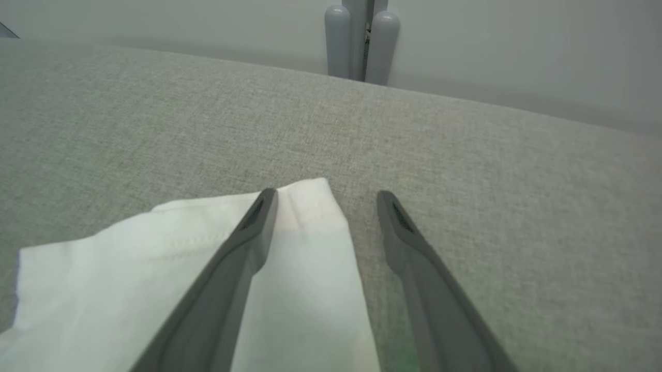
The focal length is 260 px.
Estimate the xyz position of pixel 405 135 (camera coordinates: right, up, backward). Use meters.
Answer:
(0.043, 0.028, -0.144)

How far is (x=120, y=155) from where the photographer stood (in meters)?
0.13

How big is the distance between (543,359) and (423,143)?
0.343ft

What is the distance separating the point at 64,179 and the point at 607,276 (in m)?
0.26

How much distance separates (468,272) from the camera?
101 millimetres

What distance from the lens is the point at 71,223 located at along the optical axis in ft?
0.37

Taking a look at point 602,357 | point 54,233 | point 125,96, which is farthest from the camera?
point 125,96

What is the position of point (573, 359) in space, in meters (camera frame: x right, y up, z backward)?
(0.087, -0.064, -0.085)

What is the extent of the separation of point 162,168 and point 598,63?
16.55 inches

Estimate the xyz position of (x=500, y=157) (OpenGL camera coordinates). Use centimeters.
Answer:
(9.2, 1.4, -13.6)

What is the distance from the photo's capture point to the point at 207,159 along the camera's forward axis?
0.13m

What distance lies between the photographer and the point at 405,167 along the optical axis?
0.13 metres

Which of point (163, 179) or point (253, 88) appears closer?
point (163, 179)

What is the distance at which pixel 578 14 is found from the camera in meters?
0.24

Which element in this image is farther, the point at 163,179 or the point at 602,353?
the point at 163,179

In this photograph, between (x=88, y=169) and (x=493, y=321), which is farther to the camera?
(x=88, y=169)

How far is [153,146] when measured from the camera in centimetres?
13.6

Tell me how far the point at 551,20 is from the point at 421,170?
0.863ft

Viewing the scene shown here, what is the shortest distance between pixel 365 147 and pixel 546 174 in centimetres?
9.6

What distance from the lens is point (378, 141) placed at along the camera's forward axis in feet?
0.46

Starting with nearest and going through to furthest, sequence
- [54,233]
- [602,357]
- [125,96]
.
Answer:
[602,357] → [54,233] → [125,96]

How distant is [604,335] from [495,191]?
0.07m

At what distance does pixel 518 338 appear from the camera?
8.8cm
